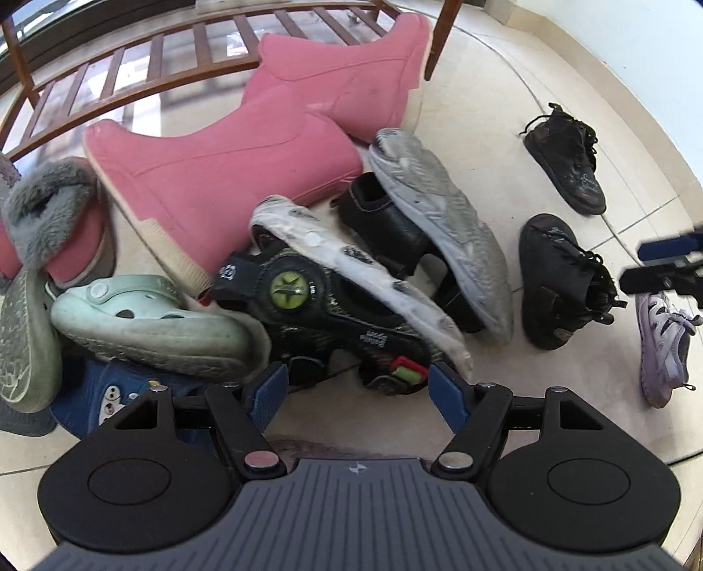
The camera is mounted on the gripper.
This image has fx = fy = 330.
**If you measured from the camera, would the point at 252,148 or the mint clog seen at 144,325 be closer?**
The mint clog seen at 144,325.

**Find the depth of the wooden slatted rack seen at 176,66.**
31.5 cm.

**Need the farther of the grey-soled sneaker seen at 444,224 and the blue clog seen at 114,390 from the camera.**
The grey-soled sneaker.

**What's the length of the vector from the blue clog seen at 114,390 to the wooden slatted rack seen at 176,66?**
41.0 cm.

